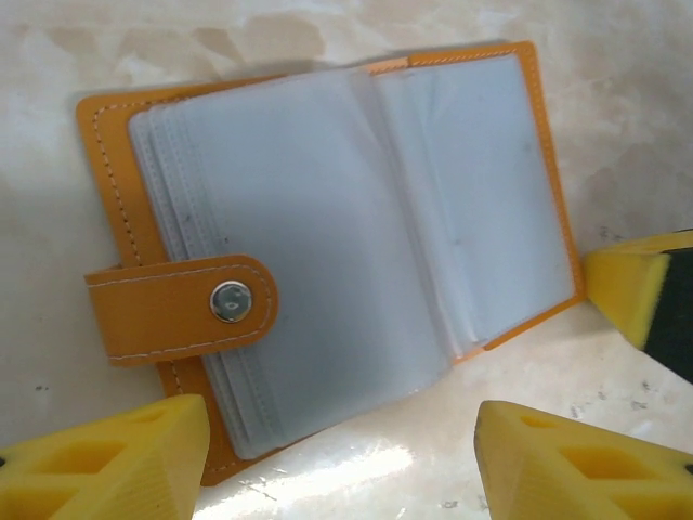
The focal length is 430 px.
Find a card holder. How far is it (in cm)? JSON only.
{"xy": [391, 189], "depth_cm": 12.7}
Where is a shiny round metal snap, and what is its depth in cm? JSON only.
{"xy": [232, 297], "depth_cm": 10.0}
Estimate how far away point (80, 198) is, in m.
0.107
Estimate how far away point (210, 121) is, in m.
0.108
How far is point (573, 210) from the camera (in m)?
0.179
